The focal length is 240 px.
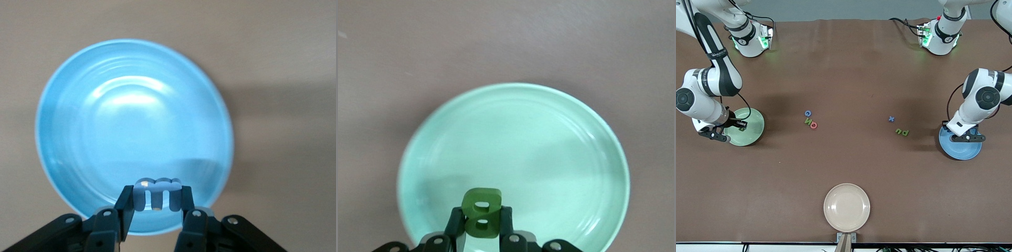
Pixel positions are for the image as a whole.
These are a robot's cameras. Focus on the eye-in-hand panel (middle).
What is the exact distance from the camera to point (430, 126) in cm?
19.8

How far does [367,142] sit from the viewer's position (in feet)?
0.72

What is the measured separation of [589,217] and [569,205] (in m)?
0.02

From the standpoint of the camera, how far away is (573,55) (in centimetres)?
20.8

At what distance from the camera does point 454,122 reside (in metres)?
0.21

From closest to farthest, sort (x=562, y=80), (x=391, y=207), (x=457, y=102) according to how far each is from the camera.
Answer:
1. (x=457, y=102)
2. (x=562, y=80)
3. (x=391, y=207)

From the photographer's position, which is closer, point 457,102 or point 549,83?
point 457,102

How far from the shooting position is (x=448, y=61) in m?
0.21

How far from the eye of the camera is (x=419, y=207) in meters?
0.22

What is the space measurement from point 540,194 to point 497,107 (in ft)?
0.30

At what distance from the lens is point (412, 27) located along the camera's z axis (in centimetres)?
20.0

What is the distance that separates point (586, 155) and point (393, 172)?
0.596 feet

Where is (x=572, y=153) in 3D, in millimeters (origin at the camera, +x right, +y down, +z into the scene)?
(60, 25, 221)

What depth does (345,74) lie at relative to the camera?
0.21 metres

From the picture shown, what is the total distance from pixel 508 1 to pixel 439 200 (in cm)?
18.6

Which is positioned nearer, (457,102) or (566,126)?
(457,102)

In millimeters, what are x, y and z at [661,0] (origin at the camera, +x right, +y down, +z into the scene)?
(125, -101, 200)

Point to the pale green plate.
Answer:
(546, 144)
